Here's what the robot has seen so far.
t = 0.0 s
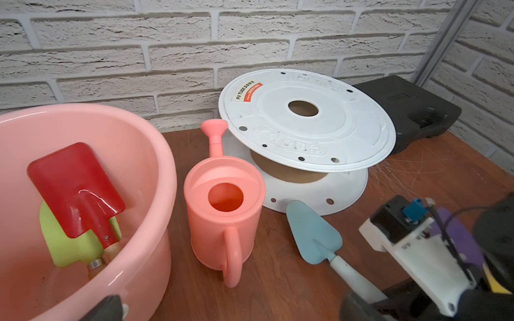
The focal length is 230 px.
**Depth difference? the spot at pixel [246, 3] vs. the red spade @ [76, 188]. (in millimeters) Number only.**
202

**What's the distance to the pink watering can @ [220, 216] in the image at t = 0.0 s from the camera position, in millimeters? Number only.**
233

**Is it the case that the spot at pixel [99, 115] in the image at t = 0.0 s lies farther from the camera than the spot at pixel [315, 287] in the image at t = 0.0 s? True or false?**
false

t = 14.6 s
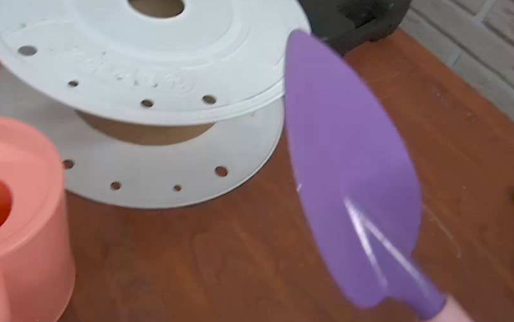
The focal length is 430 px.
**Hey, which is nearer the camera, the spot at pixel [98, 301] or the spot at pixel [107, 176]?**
spot at pixel [98, 301]

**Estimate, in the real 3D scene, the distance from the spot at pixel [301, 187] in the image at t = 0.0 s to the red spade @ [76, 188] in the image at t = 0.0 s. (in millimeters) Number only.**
338

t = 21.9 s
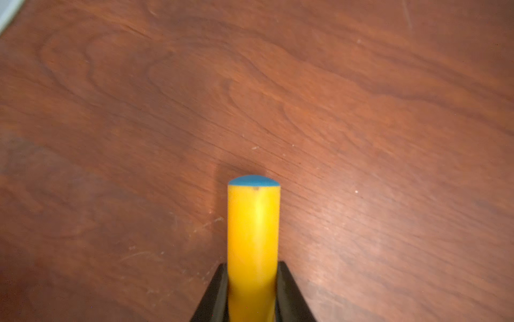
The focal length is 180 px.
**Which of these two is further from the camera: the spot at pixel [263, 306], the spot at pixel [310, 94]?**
spot at pixel [310, 94]

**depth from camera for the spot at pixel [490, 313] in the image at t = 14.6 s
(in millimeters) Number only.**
405

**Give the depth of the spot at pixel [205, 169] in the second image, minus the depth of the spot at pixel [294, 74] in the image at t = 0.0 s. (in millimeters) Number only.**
-101

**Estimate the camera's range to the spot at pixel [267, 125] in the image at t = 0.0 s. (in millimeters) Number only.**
375

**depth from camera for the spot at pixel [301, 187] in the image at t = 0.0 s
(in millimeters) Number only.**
422

